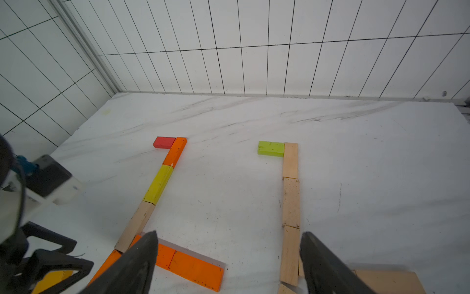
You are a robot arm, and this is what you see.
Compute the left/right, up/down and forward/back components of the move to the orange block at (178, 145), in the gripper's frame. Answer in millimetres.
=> In the end effector's own frame, reaching the orange block at (178, 145) takes a move of 135 millimetres to the left, 106 millimetres down and 331 millimetres forward.
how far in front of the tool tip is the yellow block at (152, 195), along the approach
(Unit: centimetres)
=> Estimated 21.3 centimetres.
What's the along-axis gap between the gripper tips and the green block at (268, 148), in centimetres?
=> I'd say 28.6 centimetres.
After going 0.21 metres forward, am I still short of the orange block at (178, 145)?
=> yes
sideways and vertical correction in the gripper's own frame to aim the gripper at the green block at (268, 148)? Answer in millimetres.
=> Aligning the claw with the green block at (268, 148) in the gripper's own frame takes 92 millimetres to the right and 91 millimetres down.
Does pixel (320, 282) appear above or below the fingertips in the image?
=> Pixel (320, 282) appears below the fingertips in the image.
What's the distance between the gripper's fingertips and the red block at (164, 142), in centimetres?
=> 40.8 centimetres away.
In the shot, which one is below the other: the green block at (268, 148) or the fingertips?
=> In the shot, the fingertips are below the green block at (268, 148).
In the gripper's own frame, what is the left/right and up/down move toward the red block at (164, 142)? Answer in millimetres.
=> The alignment correction needed for the red block at (164, 142) in the tool frame is 181 millimetres to the left and 107 millimetres down.
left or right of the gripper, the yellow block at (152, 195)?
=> For the yellow block at (152, 195), it's left.
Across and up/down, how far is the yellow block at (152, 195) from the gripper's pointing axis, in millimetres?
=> It's 167 millimetres to the left and 161 millimetres down.
